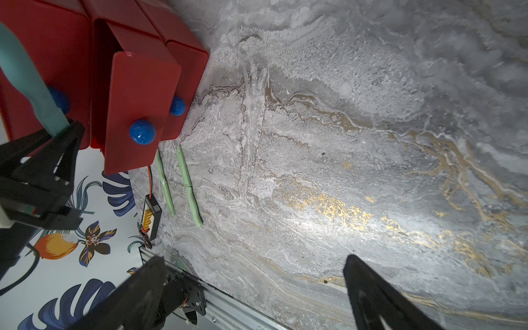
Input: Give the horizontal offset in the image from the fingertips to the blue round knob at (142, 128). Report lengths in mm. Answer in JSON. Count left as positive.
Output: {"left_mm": 145}
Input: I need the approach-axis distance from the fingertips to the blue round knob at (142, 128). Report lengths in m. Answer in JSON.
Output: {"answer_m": 0.162}
